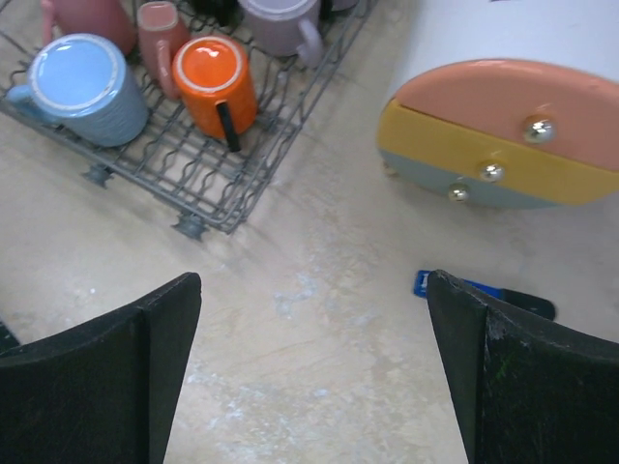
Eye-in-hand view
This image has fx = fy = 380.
<question>Give the lateral move that would center the gripper on the blue mug at pixel <82, 87>. Give it in mm.</question>
<answer>247 to the left</answer>
<question>right shift needed to reach the handle at pixel <222, 106>? (yes/no)</question>
<answer>no</answer>
<question>Is the smaller pink cup at pixel <162, 29> still farther away than 610 mm along the line the tool tip is pointing? (yes/no)</question>
<answer>no</answer>
<question>how far ahead along the gripper direction is the rack at pixel <190, 171>
Give it in mm. Digits only.</question>
<answer>288</answer>
<question>If I wanted my jaws lined up with the smaller pink cup at pixel <162, 29>, how far would I slide sideways in mm?</question>
<answer>168 to the left</answer>
<question>Left or right: where is the rack at pixel <190, 171> relative to the jaws?</question>
<answer>left</answer>
<question>State whether the orange mug at pixel <211, 74> appears left or right of the gripper.</question>
<answer>left</answer>
<question>What's the distance to the blue mug at pixel <82, 87> from the camera position in mm? Digits only.</question>
<answer>399</answer>
